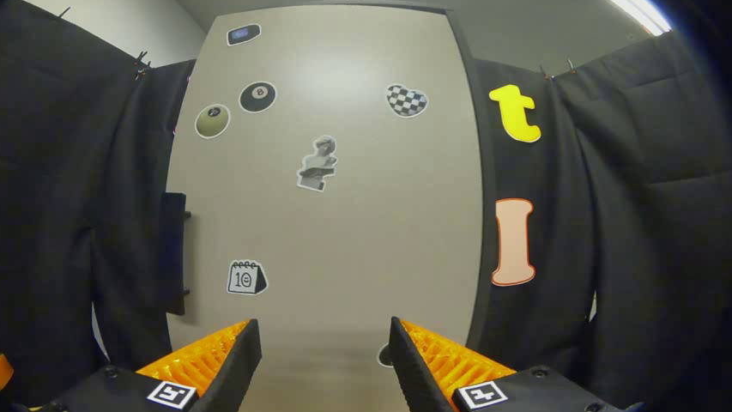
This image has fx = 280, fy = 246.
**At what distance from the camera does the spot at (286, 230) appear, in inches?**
It's about 10.6in away.

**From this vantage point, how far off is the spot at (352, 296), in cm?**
26.8cm from the camera.

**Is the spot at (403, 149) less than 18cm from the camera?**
Nope.

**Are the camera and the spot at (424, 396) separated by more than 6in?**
Nope.

